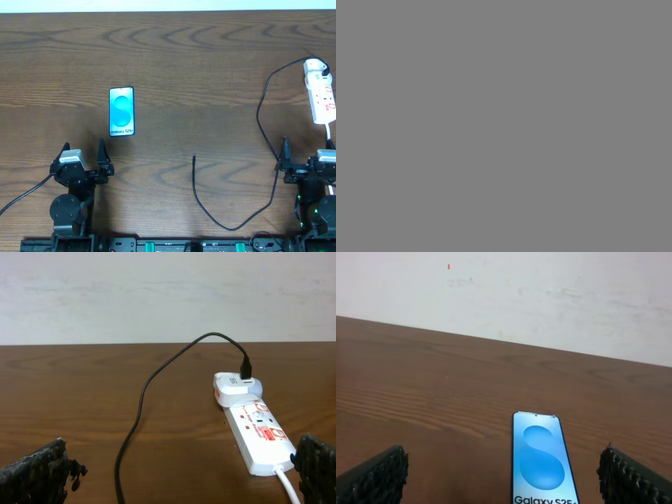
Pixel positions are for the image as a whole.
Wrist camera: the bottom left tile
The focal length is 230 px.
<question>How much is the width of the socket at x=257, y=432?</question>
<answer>It measures about 65 millimeters.</answer>
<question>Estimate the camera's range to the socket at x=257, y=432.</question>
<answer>The depth is 305 millimeters.</answer>
